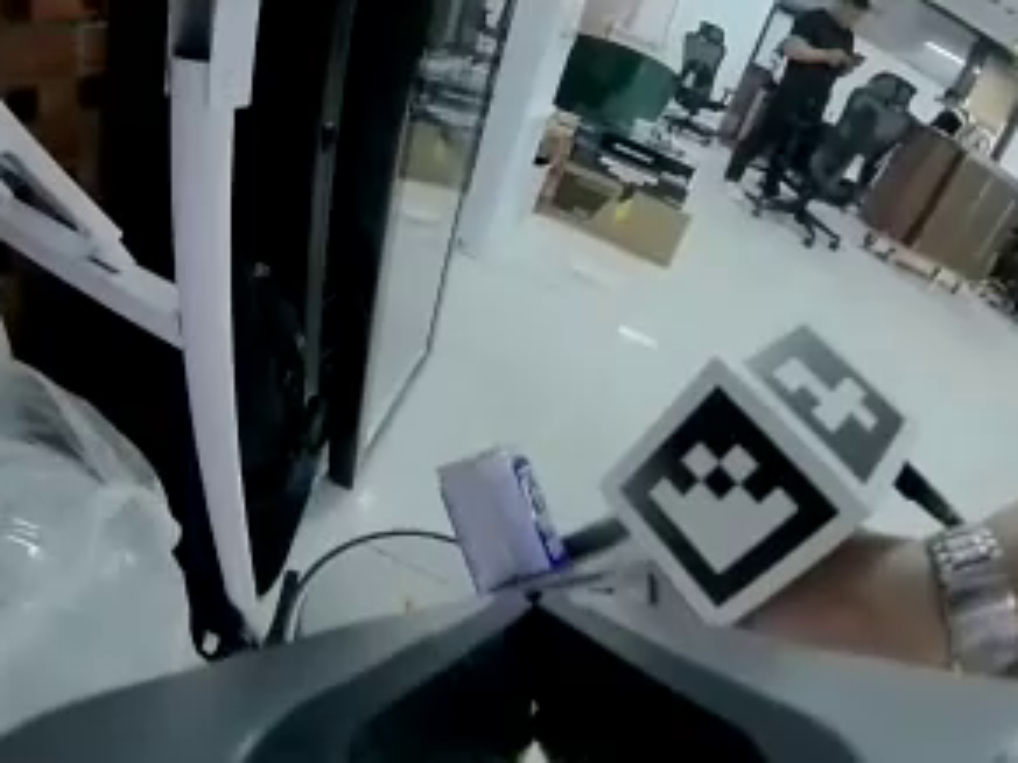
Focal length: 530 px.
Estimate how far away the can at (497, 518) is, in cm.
27.4
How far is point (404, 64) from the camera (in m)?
0.46
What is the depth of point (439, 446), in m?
0.95
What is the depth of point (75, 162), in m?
0.57
